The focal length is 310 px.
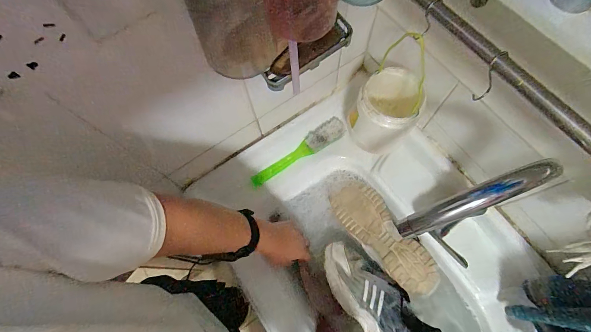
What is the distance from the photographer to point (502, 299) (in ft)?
1.87

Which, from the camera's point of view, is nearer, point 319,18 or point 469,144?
point 319,18

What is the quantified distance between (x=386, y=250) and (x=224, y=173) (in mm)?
371

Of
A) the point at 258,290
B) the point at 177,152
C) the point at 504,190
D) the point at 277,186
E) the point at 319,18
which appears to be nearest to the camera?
the point at 504,190

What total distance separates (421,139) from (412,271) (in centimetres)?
26.8

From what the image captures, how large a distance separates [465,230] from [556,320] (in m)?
0.20

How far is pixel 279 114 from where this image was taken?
640mm

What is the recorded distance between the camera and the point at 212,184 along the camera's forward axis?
635mm

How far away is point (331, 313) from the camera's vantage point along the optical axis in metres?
0.59

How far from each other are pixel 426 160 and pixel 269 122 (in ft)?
1.10

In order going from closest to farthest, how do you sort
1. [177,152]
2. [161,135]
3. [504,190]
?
[504,190]
[161,135]
[177,152]

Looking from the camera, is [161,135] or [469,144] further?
[469,144]

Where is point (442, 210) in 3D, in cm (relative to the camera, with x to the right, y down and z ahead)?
(14.3, 4.3, 29.8)

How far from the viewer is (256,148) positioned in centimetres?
66.7

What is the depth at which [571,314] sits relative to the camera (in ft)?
1.38

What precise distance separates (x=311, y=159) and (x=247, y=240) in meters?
0.28

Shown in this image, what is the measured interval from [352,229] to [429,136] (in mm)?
246

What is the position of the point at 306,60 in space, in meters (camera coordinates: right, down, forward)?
(0.014, -0.129, 0.376)

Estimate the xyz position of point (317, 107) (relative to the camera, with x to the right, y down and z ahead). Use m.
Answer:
(0.049, -0.131, 0.683)

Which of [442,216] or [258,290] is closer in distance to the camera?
[442,216]

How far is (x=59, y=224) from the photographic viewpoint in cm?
24.8

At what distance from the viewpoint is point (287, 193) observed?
691mm

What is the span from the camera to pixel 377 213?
2.189 ft
